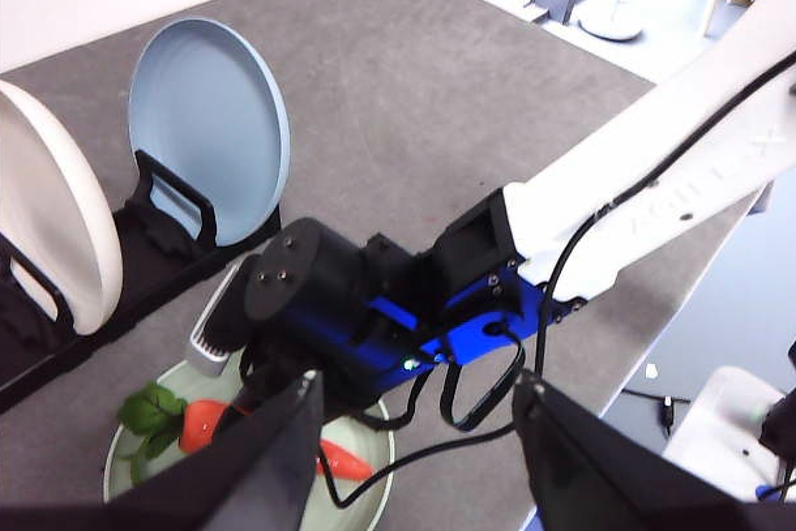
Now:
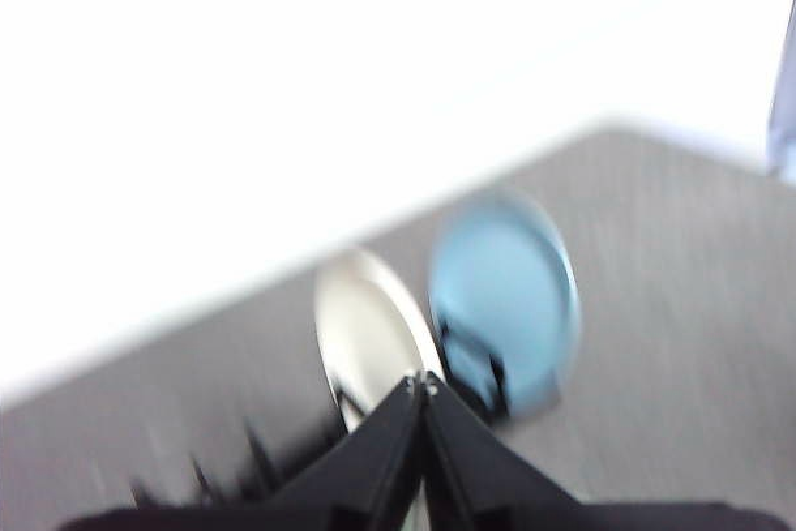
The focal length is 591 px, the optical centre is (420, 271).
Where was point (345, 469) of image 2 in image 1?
on the gripper
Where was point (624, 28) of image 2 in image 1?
out of view
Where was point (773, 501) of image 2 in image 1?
hidden
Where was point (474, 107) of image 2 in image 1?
out of view
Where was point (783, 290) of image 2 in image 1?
[510, 126]
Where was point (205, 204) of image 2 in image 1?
out of view
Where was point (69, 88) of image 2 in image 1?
out of view
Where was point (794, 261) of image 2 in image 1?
[523, 99]
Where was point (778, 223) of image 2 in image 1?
[515, 61]
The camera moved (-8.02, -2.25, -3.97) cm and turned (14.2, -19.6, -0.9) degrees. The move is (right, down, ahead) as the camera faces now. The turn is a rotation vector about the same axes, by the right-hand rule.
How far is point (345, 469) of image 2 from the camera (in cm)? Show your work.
Match in image 1: it moves with the camera, so can't triangulate
Depth by eye ≈ 8.8 cm
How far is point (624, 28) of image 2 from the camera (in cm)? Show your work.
Match in image 1: out of view, so can't triangulate
Depth by eye ≈ 111.4 cm
